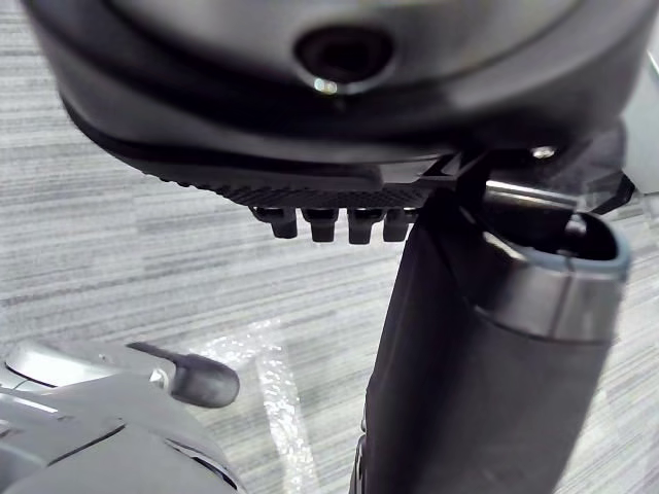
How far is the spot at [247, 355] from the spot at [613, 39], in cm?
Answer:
Somewhere around 58.1cm.
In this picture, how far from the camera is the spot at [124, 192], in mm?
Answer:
Roughly 519mm from the viewpoint.
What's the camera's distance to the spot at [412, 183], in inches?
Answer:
About 2.8in from the camera.
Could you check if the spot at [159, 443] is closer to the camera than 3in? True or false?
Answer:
false
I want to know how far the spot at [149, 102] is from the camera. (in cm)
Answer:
I'd estimate 5.1cm.
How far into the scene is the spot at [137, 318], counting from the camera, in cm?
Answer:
Roughly 50.9cm.
